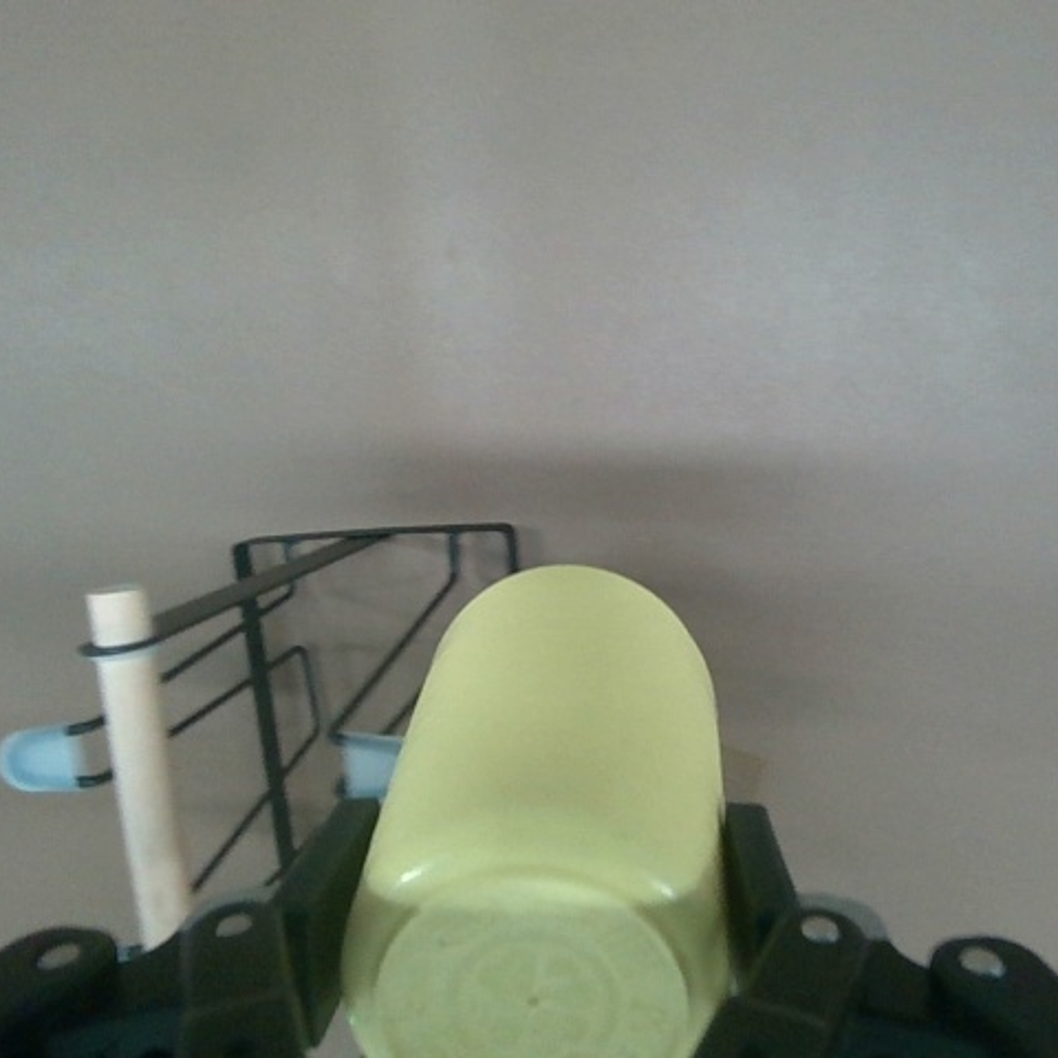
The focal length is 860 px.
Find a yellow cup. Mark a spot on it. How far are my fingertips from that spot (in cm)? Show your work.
Where the fingertips would meet: pixel (557, 843), depth ≈ 16.4 cm
Yellow cup: pixel (536, 915), depth ≈ 11.6 cm
Forward = object depth - fingertip depth = 11.6 - 16.4 = -4.8 cm
Right of the fingertips ≈ 0.0 cm
Down from the fingertips ≈ -0.7 cm
Distance = √(forward² + right² + down²) = √((-4.8)² + 0.0² + (-0.7)²) = 4.9 cm
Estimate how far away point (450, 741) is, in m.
0.142
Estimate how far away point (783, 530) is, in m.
0.366
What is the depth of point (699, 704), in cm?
16.3
